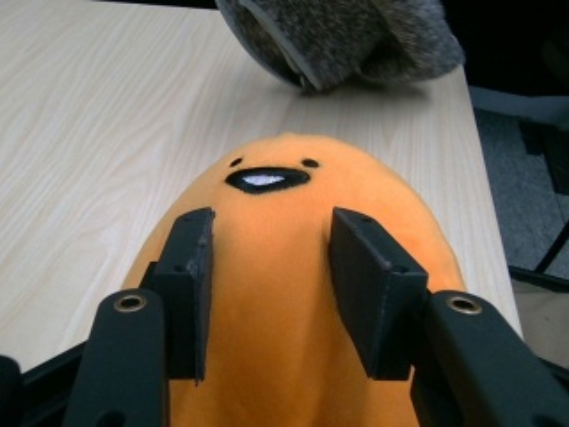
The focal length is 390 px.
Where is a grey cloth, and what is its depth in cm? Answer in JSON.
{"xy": [320, 41], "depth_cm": 28.1}
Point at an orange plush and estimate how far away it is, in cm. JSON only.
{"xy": [287, 378], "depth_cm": 8.2}
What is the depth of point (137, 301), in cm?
6.7
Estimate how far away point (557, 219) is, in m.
1.063
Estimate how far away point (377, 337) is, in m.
0.070
